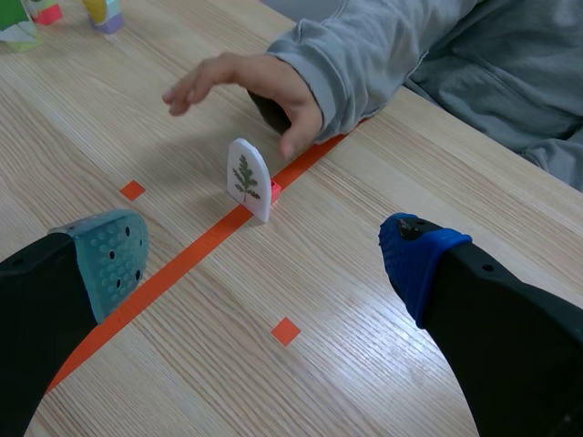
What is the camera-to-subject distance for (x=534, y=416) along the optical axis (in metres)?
0.067

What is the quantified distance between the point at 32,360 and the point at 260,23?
1.989 ft

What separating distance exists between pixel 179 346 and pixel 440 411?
0.746 feet

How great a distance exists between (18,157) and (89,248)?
381 millimetres

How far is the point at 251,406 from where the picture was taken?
11.13 inches

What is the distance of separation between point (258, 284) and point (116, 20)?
0.446 m

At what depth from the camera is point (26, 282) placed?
7.5 centimetres

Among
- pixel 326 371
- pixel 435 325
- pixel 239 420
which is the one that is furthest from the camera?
pixel 326 371

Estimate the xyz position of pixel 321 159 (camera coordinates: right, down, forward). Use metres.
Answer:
(0.030, -0.069, 0.432)

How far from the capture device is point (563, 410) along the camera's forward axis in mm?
61

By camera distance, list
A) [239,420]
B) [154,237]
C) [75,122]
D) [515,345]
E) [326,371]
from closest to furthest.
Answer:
[515,345], [239,420], [326,371], [154,237], [75,122]

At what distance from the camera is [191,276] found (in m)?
0.334

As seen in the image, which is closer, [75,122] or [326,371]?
[326,371]

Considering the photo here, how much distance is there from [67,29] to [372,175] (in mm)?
481

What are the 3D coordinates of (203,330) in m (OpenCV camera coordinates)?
(-0.081, 0.099, 0.309)

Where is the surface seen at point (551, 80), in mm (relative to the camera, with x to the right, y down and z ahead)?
(448, -240, 616)

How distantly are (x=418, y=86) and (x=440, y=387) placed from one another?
54.8 cm

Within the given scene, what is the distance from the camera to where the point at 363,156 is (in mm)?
445

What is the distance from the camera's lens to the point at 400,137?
18.57 inches

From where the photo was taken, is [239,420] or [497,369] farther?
[239,420]

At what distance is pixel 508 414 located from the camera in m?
0.073

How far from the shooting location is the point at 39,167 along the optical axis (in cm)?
37.5
